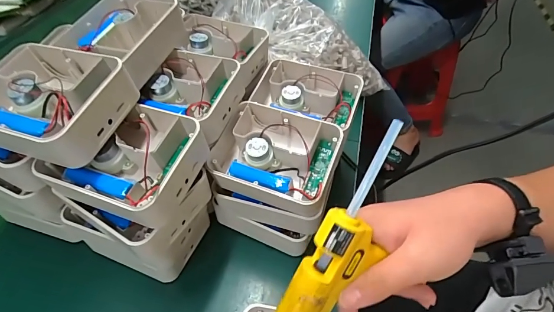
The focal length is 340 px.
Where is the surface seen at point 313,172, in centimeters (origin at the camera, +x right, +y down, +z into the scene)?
(3.9, 1.8, 36.2)

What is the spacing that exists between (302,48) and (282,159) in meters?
0.255

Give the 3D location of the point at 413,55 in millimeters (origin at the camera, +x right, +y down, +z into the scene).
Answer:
(500, -367, 1239)

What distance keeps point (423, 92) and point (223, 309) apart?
178.5cm

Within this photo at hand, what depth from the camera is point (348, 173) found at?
0.502m

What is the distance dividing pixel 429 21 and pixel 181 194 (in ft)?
3.815

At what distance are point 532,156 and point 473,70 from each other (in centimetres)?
56.8

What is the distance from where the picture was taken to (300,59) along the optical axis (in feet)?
1.744

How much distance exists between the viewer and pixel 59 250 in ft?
1.369

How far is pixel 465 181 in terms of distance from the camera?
1601 millimetres

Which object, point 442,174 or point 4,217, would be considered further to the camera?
point 442,174

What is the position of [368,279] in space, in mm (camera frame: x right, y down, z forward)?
(71, 96, 261)

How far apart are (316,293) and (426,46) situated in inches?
47.23

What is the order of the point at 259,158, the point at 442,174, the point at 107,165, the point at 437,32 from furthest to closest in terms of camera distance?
1. the point at 442,174
2. the point at 437,32
3. the point at 259,158
4. the point at 107,165

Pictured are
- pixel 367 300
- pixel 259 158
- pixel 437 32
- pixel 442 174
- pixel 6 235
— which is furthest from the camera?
pixel 442 174

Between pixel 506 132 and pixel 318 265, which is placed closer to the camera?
pixel 318 265

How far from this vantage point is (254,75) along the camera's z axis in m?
0.440

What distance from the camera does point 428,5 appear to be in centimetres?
116.2

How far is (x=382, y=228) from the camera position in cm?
27.1

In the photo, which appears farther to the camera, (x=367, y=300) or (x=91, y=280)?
(x=91, y=280)

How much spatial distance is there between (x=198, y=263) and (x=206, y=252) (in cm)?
1.6

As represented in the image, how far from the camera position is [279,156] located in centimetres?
37.7

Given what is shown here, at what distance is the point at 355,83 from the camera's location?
434 mm
